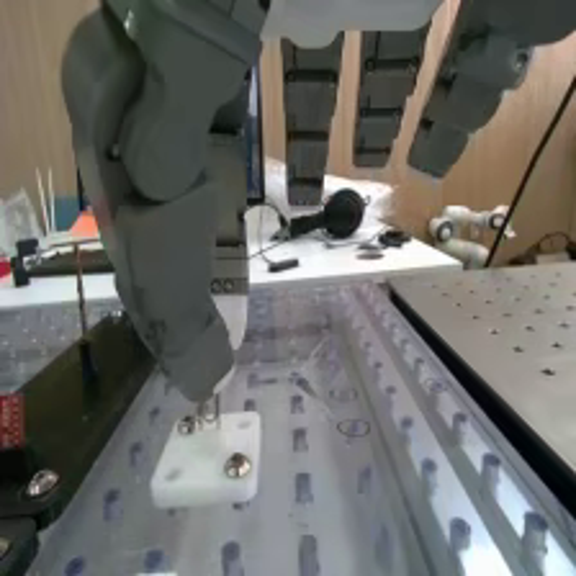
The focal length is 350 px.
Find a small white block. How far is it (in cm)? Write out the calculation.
Position in the image: (194, 482)
Opposite edges: (158, 465), (258, 455)
Apparent size = √((258 − 158)² + (465 − 455)²) = 100 px
Real size ≈ 4.0 cm
Distance from the camera = focal length × real size ÷ apparent size = 350 × 4.0 ÷ 100 = 14.0 cm
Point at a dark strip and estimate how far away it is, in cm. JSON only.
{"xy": [96, 412], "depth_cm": 17.2}
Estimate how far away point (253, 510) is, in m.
0.128
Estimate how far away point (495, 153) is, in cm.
258.1
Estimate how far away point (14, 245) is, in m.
1.018
